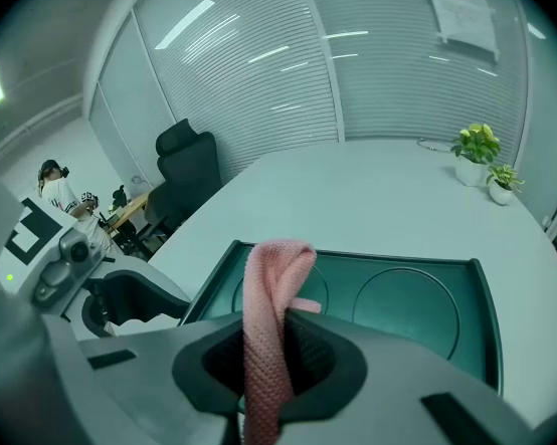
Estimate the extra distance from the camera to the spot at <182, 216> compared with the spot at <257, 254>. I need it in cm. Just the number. 101.7
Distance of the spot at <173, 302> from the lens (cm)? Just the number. 11.3
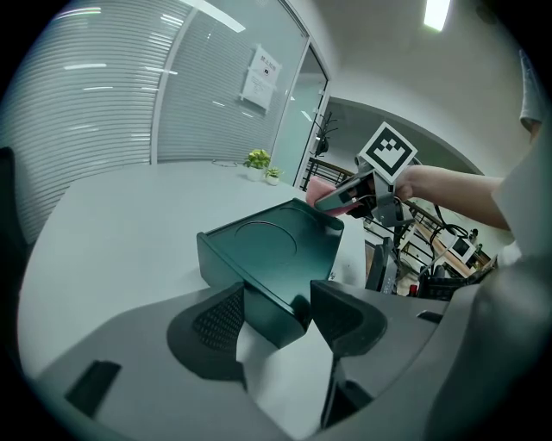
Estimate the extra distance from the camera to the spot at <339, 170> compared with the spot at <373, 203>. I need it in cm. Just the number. 179.6
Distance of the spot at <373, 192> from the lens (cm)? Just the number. 18.4
